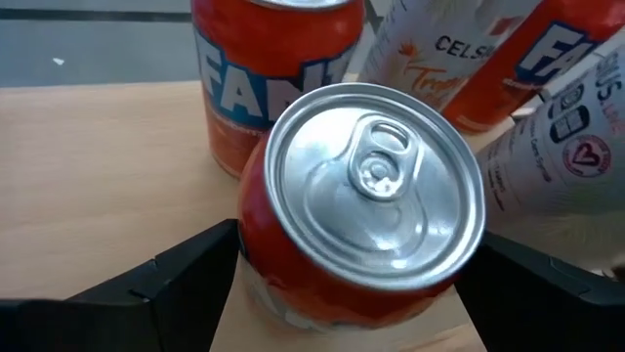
what depth is point (x=160, y=227) at

The image puts point (x=160, y=227) at a depth of 17.5 centimeters.

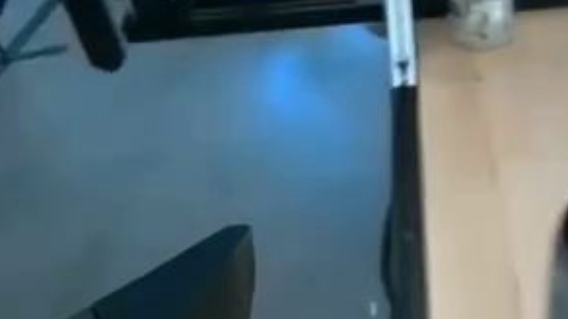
what depth is point (x=506, y=181) at

The image puts point (x=506, y=181) at a depth of 41.1 centimeters.

